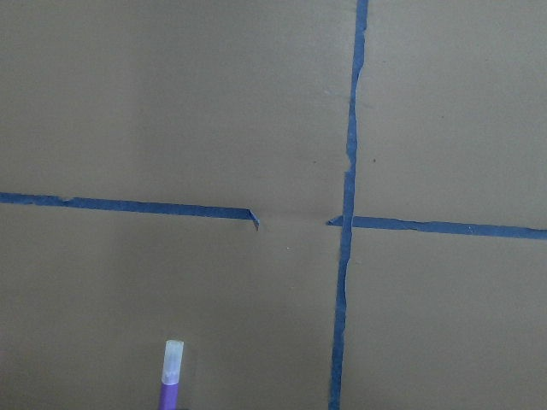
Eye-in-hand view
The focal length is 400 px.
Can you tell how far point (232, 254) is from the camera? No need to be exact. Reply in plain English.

Looking through the camera, point (232, 254) is about 37 centimeters away.

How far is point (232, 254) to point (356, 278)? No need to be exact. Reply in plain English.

The Euclidean distance from point (232, 254) to point (356, 278) measures 12 centimeters.

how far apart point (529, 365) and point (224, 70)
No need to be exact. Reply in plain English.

As the crow flies, point (529, 365) to point (224, 70) is 39 centimeters.

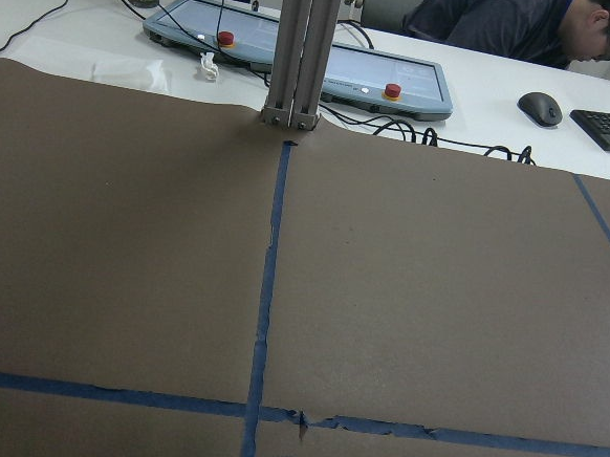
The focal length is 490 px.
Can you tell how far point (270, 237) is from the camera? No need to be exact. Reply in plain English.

Looking through the camera, point (270, 237) is about 47 centimeters away.

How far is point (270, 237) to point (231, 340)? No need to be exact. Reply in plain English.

The Euclidean distance from point (270, 237) to point (231, 340) measures 12 centimeters.

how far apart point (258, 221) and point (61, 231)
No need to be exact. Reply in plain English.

As the crow flies, point (258, 221) to point (61, 231) is 18 centimeters.

